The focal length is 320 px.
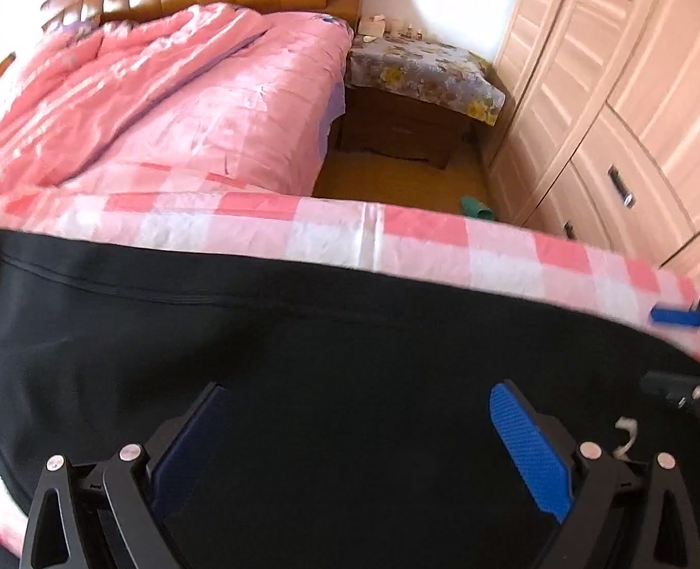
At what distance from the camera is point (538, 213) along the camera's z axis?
80.9 cm

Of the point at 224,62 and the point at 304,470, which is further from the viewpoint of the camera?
the point at 224,62

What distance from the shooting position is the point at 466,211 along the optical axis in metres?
1.117

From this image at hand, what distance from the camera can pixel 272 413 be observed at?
130mm

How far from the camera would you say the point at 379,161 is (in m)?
1.204

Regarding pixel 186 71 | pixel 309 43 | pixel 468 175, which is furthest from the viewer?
pixel 468 175

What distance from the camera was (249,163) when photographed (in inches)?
15.92

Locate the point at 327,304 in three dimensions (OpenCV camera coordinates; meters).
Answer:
(-0.011, 0.010, 0.157)

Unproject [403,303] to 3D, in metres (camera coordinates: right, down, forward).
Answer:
(0.027, 0.010, 0.161)

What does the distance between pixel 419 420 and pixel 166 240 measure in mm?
177

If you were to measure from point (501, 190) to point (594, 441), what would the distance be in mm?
1127

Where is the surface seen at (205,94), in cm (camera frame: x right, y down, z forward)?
(-27.9, -36.5, 47.8)

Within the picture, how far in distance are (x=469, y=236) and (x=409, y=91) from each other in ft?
3.222

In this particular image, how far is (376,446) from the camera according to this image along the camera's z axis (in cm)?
12.5

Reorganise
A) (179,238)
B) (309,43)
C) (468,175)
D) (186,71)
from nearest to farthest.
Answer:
(179,238) < (186,71) < (309,43) < (468,175)

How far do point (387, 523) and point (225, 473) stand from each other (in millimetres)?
75

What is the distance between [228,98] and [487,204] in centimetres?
102.8

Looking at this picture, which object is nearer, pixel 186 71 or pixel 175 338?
pixel 175 338

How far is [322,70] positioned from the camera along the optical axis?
0.639m

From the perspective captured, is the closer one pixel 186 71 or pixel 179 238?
pixel 179 238

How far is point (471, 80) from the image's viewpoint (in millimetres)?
842

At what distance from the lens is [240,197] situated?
19.4cm

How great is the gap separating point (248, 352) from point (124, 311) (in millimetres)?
80
